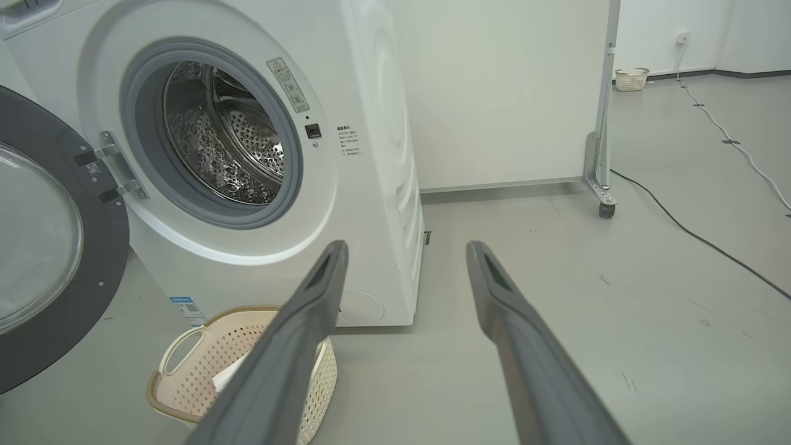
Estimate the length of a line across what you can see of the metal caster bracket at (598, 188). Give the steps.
Real size ≈ 26.7 cm
Endpoints: (586, 142), (606, 218)
Apparent size = √((606 - 586)² + (218 - 142)²) = 79 px
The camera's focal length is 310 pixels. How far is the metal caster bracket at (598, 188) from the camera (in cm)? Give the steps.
Distance = focal length · real size / apparent size = 310 · 26.7 / 79 = 104.8 cm
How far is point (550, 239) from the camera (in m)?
0.921
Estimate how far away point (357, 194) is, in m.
0.523
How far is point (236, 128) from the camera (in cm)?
61.1
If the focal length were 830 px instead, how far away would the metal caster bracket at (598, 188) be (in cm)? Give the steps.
Distance = focal length · real size / apparent size = 830 · 26.7 / 79 = 280.5 cm
